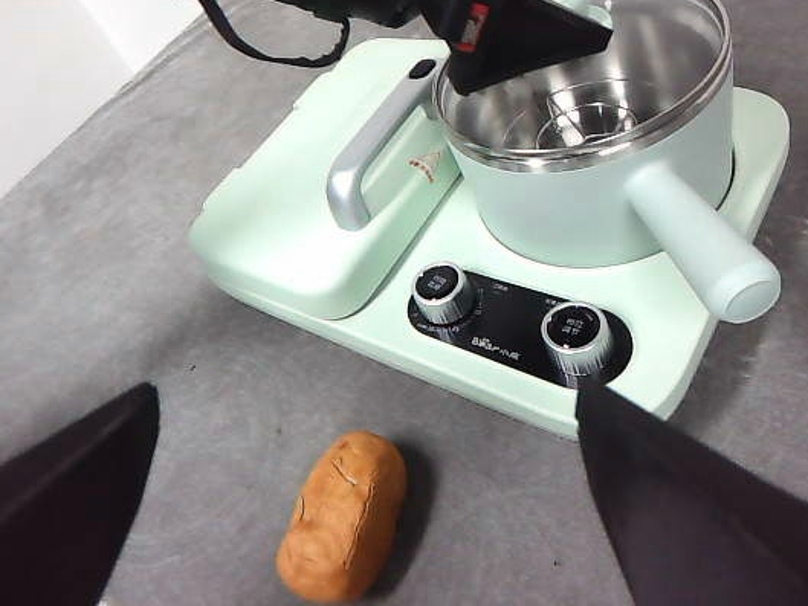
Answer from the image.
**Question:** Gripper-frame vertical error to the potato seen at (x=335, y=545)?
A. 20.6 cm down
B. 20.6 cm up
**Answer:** A

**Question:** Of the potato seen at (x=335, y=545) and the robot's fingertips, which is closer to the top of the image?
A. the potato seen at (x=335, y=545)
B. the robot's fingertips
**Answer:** B

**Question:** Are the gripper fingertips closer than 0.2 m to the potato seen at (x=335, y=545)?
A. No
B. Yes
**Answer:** A

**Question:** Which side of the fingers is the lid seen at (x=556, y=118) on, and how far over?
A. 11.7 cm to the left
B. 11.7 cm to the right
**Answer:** B

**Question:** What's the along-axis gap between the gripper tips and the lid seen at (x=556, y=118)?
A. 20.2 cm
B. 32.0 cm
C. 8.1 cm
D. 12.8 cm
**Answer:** B

